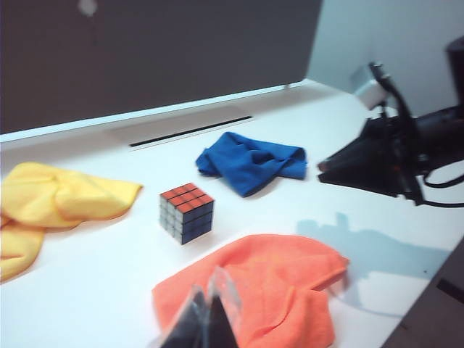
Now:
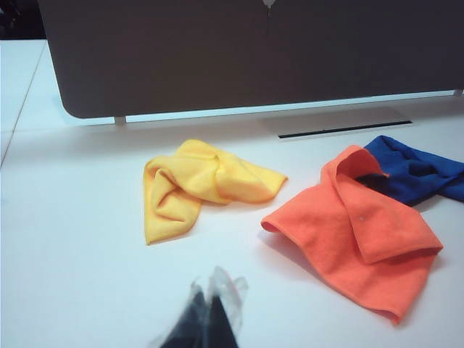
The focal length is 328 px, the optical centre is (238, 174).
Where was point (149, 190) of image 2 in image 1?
out of view
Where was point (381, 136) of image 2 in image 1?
[227, 132]
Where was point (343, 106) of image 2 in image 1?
[191, 108]
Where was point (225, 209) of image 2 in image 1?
[74, 232]
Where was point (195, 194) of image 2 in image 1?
[33, 223]
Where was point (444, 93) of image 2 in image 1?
[275, 88]
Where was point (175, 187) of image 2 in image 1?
[8, 220]
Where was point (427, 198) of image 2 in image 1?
[269, 181]
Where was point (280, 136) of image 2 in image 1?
[131, 145]
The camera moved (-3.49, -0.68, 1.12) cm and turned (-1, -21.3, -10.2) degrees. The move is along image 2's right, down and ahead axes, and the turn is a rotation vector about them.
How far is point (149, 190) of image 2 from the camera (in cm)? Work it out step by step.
Match in image 1: out of view, so can't triangulate
Estimated depth ≈ 51.4 cm
